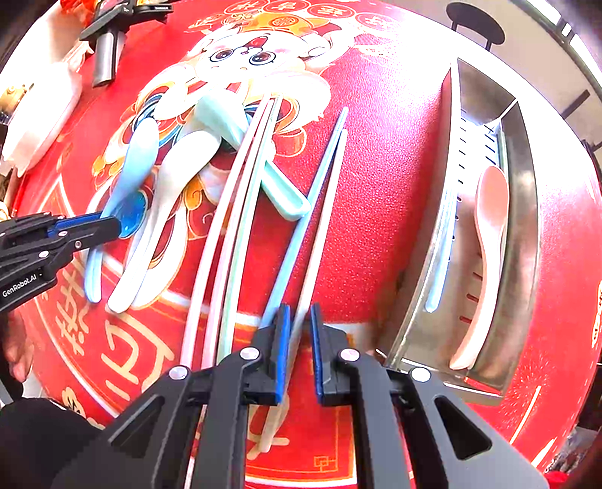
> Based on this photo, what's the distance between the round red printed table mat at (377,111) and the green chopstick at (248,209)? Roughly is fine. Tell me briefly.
13 centimetres
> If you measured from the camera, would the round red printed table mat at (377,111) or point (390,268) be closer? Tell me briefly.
Point (390,268) is the nearer one.
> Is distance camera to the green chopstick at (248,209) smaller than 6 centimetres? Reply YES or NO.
NO
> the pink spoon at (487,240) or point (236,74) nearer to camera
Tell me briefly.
The closer one is the pink spoon at (487,240).
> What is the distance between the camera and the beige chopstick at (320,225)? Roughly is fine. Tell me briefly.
Approximately 14 centimetres.
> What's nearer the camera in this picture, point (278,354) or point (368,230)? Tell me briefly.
It looks like point (278,354) is nearer.
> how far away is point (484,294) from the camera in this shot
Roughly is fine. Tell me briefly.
It's 11 centimetres away.
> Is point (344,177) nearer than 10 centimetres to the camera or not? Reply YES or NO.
NO
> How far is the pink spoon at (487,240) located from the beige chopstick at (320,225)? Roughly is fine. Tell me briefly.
I get 12 centimetres.
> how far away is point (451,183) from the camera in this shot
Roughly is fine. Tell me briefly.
It's about 10 centimetres away.
